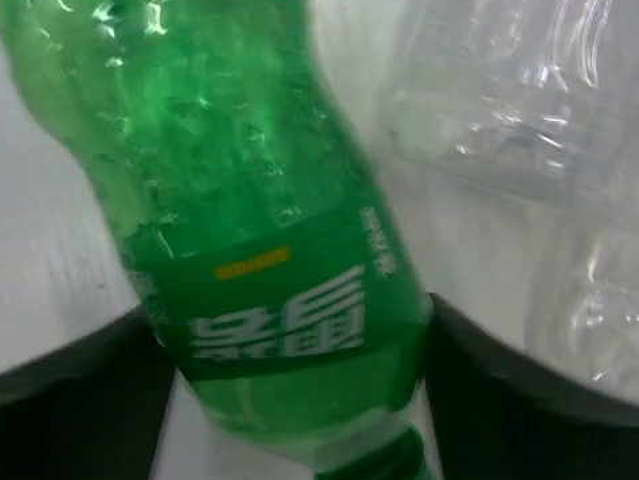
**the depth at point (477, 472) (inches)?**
2.6 in, roughly.

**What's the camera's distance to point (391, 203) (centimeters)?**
The camera is 15.3 cm from point (391, 203).

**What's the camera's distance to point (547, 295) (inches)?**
It's about 6.4 in away.

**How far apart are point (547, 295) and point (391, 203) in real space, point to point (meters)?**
I'd say 0.058 m.

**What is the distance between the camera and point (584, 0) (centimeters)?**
About 14.0 cm from the camera.

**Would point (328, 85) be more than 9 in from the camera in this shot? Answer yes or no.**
No

